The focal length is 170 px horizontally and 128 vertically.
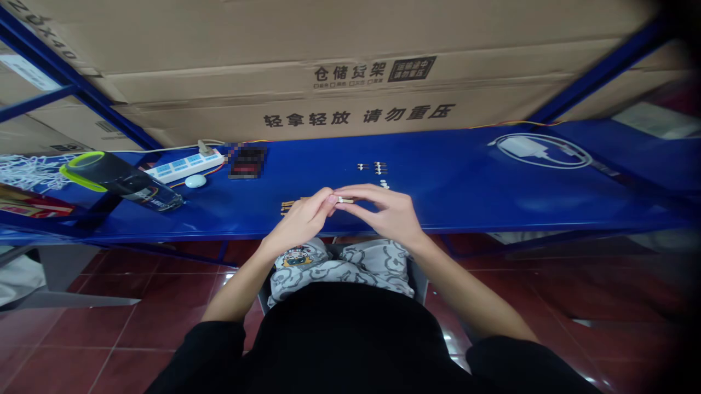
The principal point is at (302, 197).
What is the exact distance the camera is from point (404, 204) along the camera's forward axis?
22.5 centimetres

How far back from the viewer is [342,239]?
932mm

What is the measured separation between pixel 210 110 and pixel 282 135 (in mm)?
196

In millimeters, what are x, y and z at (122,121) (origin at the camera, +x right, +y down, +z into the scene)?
(-482, -269, 465)

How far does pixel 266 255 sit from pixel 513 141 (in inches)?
26.08

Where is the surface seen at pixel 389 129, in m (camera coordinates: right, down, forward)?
(0.252, -0.260, 0.503)

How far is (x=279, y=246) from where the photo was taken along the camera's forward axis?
0.827ft

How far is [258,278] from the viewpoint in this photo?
0.273 m

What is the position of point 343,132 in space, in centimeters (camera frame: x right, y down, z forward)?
(12.0, -25.3, 50.7)

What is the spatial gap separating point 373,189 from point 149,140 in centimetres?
66.2

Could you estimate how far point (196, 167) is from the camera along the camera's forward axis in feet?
1.519

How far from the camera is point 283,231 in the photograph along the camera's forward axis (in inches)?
10.11

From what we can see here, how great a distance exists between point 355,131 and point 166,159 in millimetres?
612

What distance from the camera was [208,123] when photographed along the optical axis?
48.0 cm

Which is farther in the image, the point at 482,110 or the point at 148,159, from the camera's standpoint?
the point at 148,159

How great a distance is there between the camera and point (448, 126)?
502 mm

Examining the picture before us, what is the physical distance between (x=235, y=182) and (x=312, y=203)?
279mm

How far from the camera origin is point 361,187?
24.8cm

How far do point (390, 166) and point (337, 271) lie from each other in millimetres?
394
